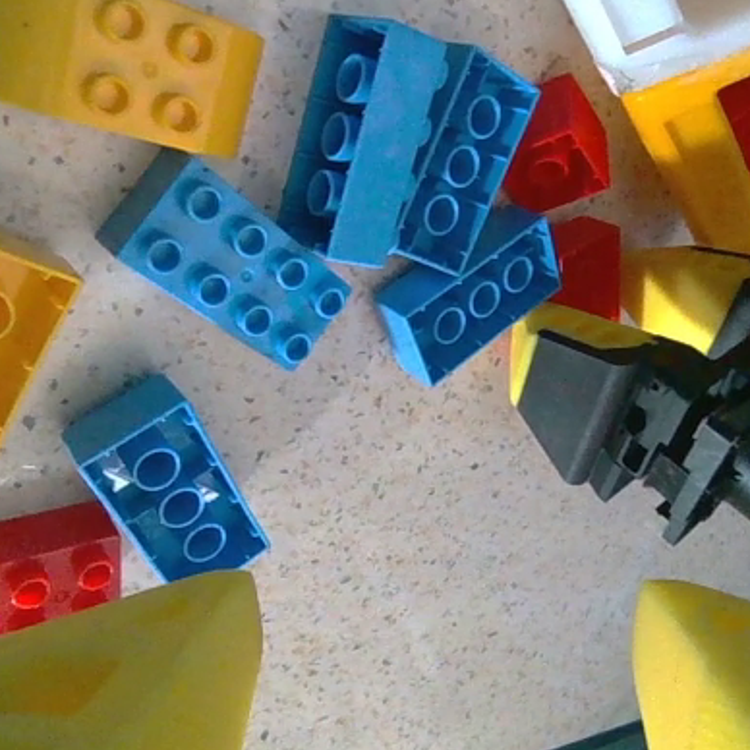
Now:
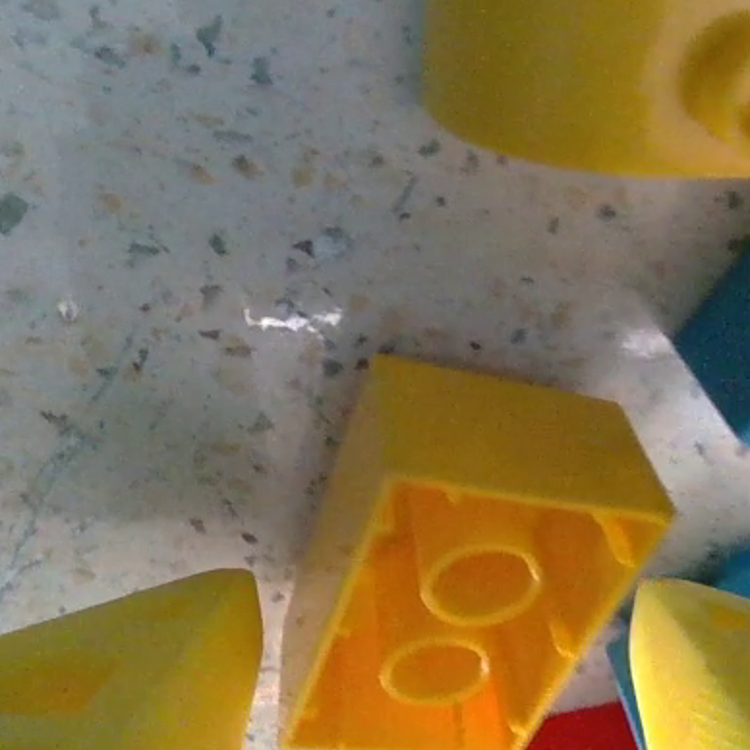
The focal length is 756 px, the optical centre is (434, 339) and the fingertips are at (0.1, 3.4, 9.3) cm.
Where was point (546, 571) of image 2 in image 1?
[17, 311]
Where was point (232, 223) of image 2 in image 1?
out of view
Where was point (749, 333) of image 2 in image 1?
[123, 219]
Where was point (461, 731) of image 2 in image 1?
out of view
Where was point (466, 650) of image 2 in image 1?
out of view
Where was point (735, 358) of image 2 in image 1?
[119, 231]
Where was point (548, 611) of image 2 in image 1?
[18, 343]
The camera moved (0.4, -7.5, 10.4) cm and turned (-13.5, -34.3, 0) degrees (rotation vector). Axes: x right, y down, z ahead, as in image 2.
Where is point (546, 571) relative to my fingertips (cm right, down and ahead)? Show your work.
Match in image 1: (17, 311)
Lens distortion: small
Without the rotation = (17, 311) rotated by (13.5, 34.3, 0) degrees = (502, 137)
Shift in y = 137 - 571 = -434 px
Pixels from centre = 137 - 339 = -202 px
Depth = (focal length · move down - pixels from centre · move ahead) / shift = (756 · (-7.5) - (-202) · 10.4) / (-434) = (-5670 - (-2100.8)) / (-434) = -3569.2 / (-434) = 8.2 cm
Right of the camera = (x - centre x) · depth / focal length = (546 - 434) · 8.2 / 756 = 1.2 cm
Down from the camera = (y - centre y) · depth / focal length = (571 - 339) · 8.2 / 756 = 2.5 cm
From the fingertips = (right, down, depth) - fingertips = (1.2, 2.5, 8.2) - (0.1, 3.4, 9.3) = (1.1, -0.9, -1.1) cm
Is that point where the fingertips would close? maybe
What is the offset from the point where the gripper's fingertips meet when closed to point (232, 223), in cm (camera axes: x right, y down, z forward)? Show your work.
Match in image 1: out of view, so can't triangulate
Depth ≈ 7.9 cm
Right of the camera = (x - centre x) · depth / focal length = (232 - 434) · 7.9 / 756 = -2.1 cm
Down from the camera = (y - centre y) · depth / focal length = (223 - 339) · 7.9 / 756 = -1.2 cm
From the fingertips = (right, down, depth) - fingertips = (-2.1, -1.2, 7.9) - (0.1, 3.4, 9.3) = (-2.2, -4.6, -1.4) cm
Is that point where the fingertips would close? no
